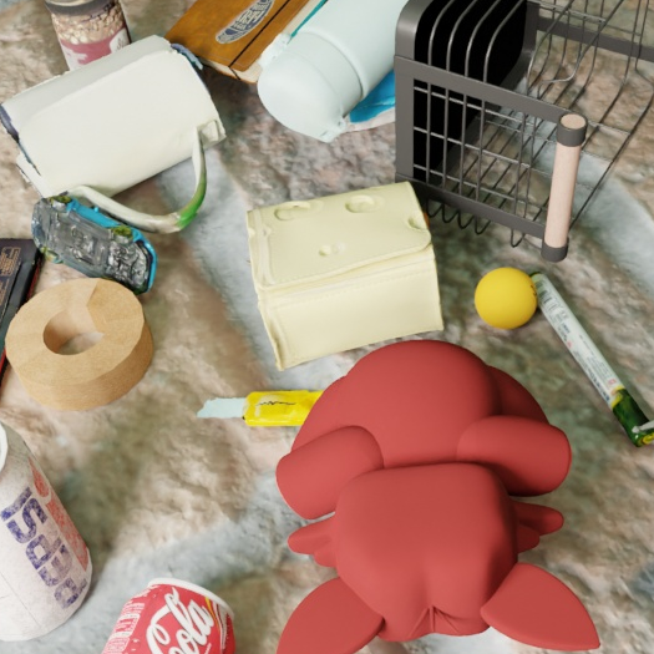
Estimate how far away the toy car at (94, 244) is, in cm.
80.8
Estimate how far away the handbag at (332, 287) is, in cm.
74.6
